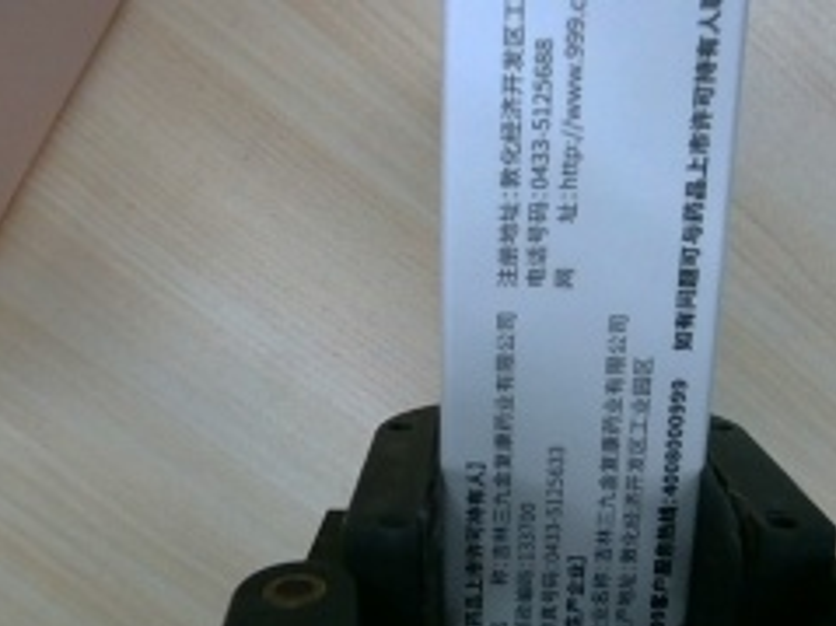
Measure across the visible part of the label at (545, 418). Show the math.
True span ≈ 2.3 cm
Opposite edges: (442, 418), (704, 420)
Apparent span = sqrt((704 - 442)^2 + (420 - 418)^2) = 262 px
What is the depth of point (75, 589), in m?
0.217
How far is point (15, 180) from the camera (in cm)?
18.1
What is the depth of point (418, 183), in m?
0.185
